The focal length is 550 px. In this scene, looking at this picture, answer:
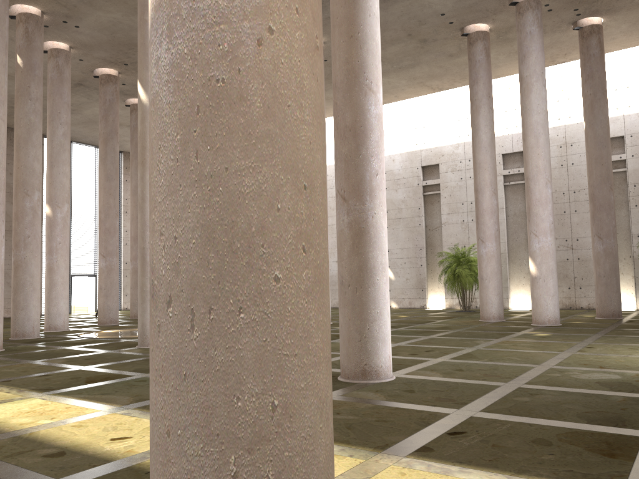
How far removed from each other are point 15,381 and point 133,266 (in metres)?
17.3

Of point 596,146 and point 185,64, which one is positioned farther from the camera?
point 596,146

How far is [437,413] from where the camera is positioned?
20.2ft

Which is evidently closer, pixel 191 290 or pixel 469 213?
pixel 191 290

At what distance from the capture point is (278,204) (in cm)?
219

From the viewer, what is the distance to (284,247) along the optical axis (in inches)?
86.3

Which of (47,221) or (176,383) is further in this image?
(47,221)

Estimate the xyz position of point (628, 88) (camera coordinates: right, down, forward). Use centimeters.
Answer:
(1307, -641, 2344)

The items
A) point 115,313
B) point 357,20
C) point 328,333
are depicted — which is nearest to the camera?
point 328,333

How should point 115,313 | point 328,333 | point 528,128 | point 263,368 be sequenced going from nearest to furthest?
point 263,368, point 328,333, point 528,128, point 115,313

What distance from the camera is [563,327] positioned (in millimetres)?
16018

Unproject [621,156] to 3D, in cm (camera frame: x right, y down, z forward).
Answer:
(1281, -353, 2345)

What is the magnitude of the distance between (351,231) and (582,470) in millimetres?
4800

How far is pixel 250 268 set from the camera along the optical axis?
2.13 m

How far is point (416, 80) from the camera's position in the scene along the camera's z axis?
25.0 metres

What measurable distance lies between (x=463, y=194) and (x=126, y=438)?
24.0 m

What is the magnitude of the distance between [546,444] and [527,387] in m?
2.68

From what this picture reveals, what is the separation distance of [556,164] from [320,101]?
2503 cm

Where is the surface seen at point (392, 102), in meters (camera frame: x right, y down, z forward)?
(3.73, -6.96, 28.12)

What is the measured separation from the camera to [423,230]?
93.5 ft

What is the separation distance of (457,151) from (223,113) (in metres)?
26.8

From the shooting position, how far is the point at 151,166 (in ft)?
7.73

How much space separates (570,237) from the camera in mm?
24444
